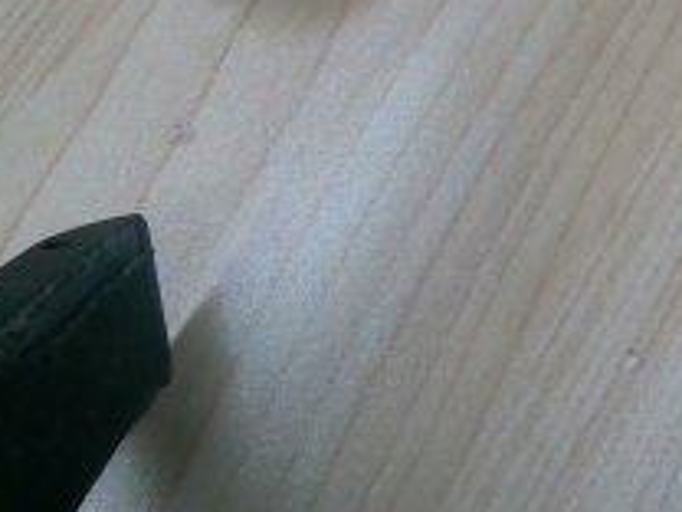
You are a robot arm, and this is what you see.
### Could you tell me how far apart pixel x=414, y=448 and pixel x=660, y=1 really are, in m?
0.08 m

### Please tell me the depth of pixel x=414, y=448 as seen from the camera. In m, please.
0.09 m

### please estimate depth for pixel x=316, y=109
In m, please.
0.11 m

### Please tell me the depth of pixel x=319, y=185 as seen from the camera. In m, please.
0.11 m

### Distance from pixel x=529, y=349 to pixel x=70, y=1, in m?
0.10 m

